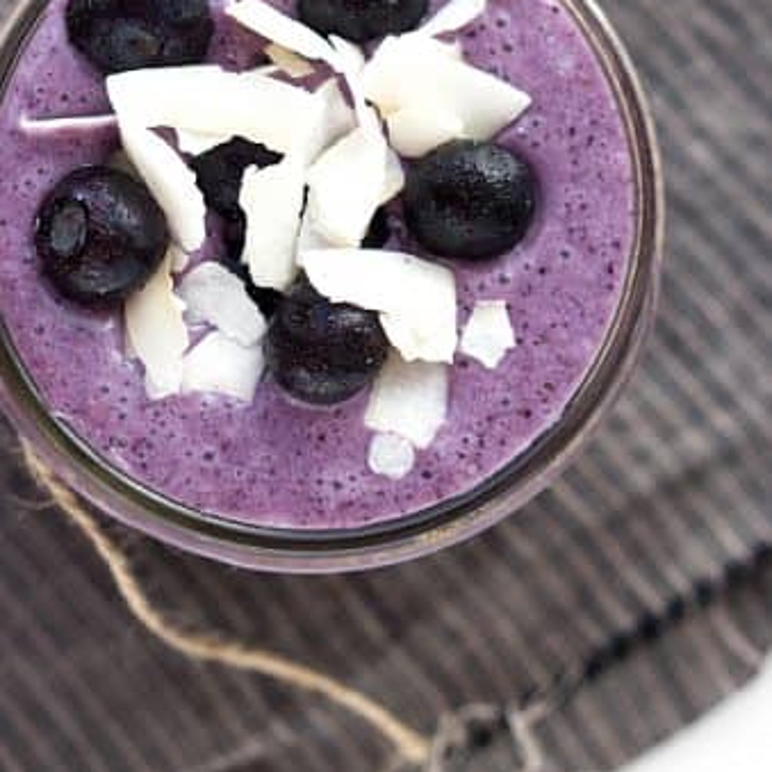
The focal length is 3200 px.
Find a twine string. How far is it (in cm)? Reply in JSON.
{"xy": [222, 652], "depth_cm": 40.8}
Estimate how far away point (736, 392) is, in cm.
41.3
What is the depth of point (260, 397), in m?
0.354
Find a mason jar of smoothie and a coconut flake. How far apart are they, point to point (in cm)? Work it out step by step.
Mason jar of smoothie: pixel (306, 212), depth ≈ 34.4 cm
Coconut flake: pixel (217, 103), depth ≈ 34.6 cm
Difference in the image plane ≈ 1.5 cm
Depth difference = 34.6 - 34.4 = 0.2 cm
Distance = sqrt(difference in the image plane^2 + depth difference^2) = sqrt(1.5^2 + 0.2^2) = 1.5 cm
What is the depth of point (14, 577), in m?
0.412
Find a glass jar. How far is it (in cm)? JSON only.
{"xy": [290, 540], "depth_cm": 35.9}
